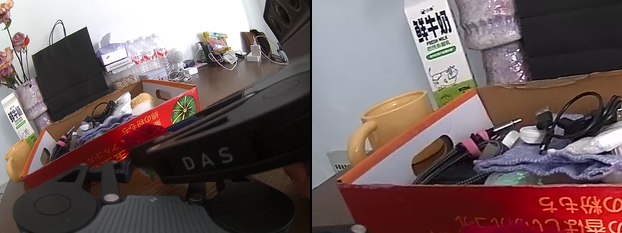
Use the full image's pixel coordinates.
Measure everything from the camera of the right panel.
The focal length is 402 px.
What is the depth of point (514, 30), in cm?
61.2
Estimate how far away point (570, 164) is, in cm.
24.9
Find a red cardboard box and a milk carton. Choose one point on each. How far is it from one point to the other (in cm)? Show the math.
Red cardboard box: pixel (618, 232), depth ≈ 20.1 cm
Milk carton: pixel (438, 37), depth ≈ 62.1 cm
Gap in the image plane ≈ 30.6 cm
Depth gap = 62.1 − 20.1 = 42.0 cm
Distance = √(gap in the image plane² + depth gap²) = √(30.6² + 42.0²) = 52.0 cm
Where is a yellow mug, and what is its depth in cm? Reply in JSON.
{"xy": [392, 119], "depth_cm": 47.8}
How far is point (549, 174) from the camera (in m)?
0.24
